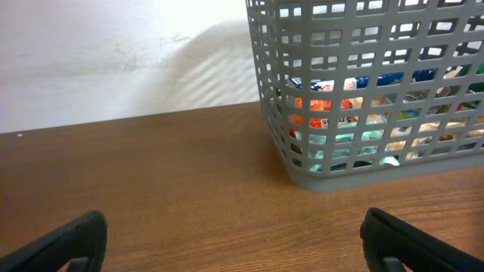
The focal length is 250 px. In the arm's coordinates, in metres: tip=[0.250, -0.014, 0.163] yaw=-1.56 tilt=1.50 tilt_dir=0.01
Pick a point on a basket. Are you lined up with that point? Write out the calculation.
Basket: at (379, 57)
Spot straight below the gripper: below the picture
Offset right in the picture ≈ 0.133 m
Offset up in the picture ≈ 0.174 m
Picture right, in the arm's axes = (cos(yaw), sin(yaw)) = (cos(-1.56), sin(-1.56)) = (0.011, -1.000)
Picture up, in the arm's axes = (-sin(yaw), cos(yaw)) = (1.000, 0.011)
Move = offset right · picture right + offset up · picture up = 0.133 · (0.011, -1.000) + 0.174 · (1.000, 0.011) = (0.175, -0.131) m
New position = tip + move = (0.250, -0.014) + (0.175, -0.131) = (0.425, -0.145) m
Length of the move = √(0.175² + (-0.131)²) = 0.219 m
Lined up (within 0.02 m)? 0.219 ≥ 0.02, so no
